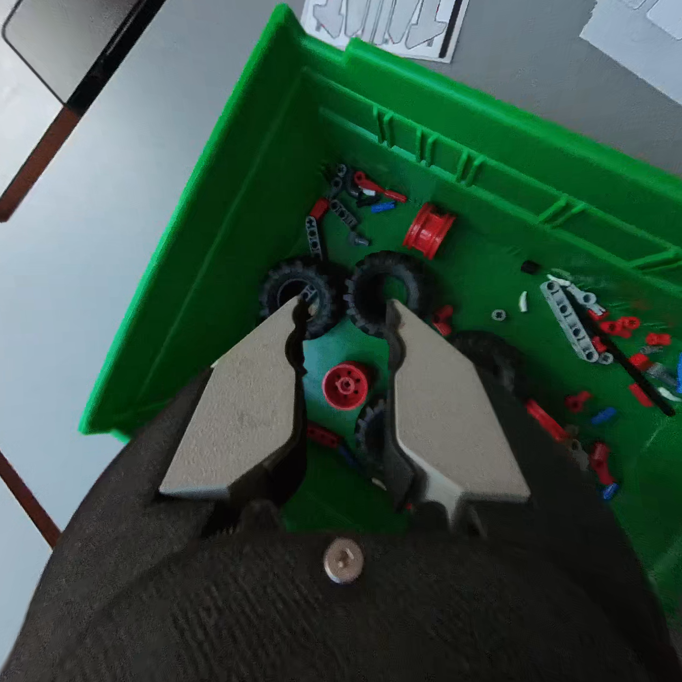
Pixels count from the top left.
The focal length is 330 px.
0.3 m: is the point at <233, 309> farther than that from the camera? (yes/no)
no
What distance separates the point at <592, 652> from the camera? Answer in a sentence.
I'd say 0.042 m.
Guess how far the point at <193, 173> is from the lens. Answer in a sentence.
I'd estimate 0.142 m.
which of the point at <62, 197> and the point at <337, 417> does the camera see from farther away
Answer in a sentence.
It's the point at <62, 197>.
